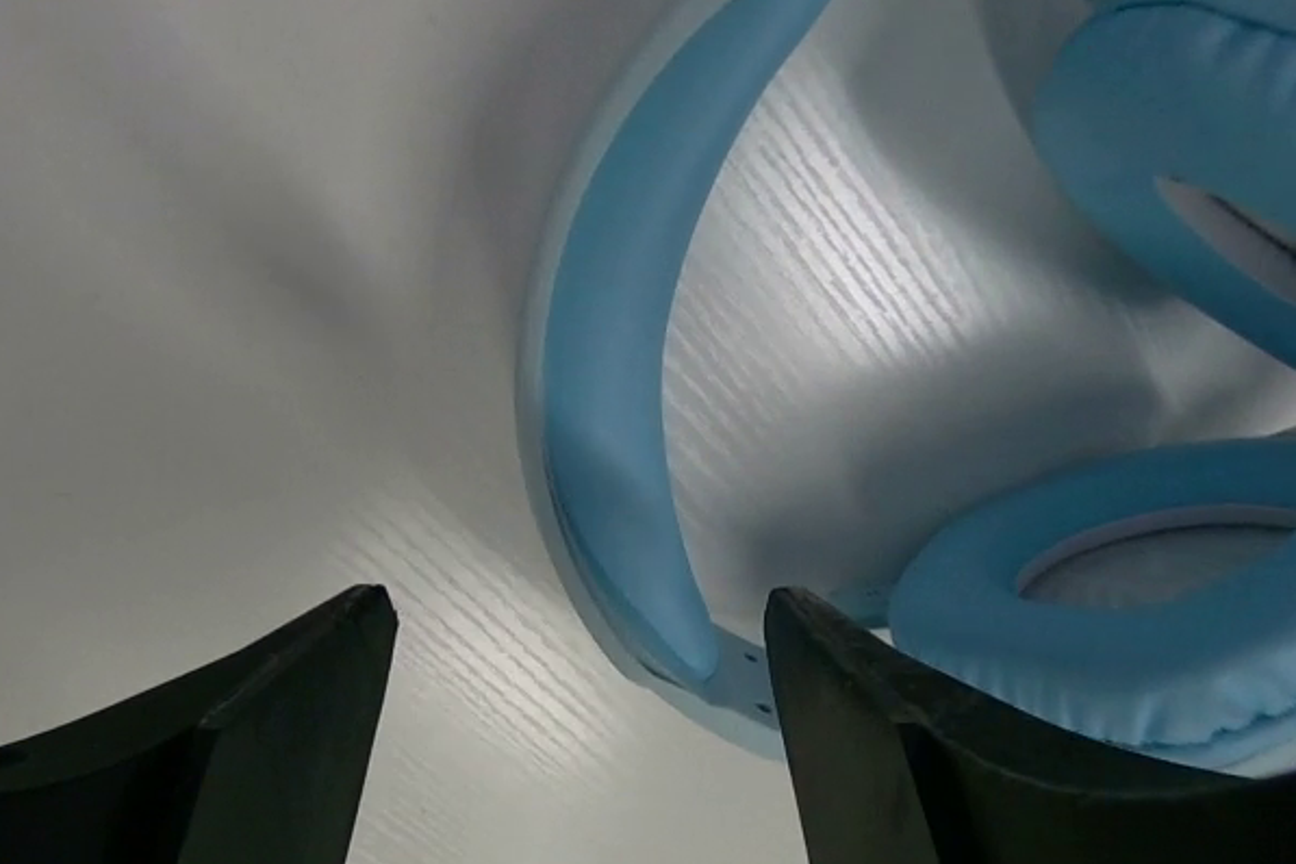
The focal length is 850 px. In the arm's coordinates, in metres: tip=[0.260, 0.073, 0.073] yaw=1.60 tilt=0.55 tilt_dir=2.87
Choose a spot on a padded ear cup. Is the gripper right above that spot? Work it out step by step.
Padded ear cup: at (1162, 126)
Where the gripper would land: (555, 539)
Offset right in the picture ~ 0.108 m
Offset up in the picture ~ 0.077 m
Picture right, in the arm's axes = (cos(yaw), sin(yaw)) = (cos(1.60), sin(1.60)) = (-0.029, 1.000)
Picture up, in the arm's axes = (-sin(yaw), cos(yaw)) = (-1.000, -0.029)
Move = offset right * picture right + offset up * picture up = 0.108 * (-0.029, 1.000) + 0.077 * (-1.000, -0.029) = (-0.080, 0.106) m
New position = tip + move = (0.260, 0.073) + (-0.080, 0.106) = (0.180, 0.179) m
Length of the move = sqrt((-0.080)**2 + 0.106**2) = 0.133 m
Lined up (within 0.02 m)? 0.133 >= 0.02, so no
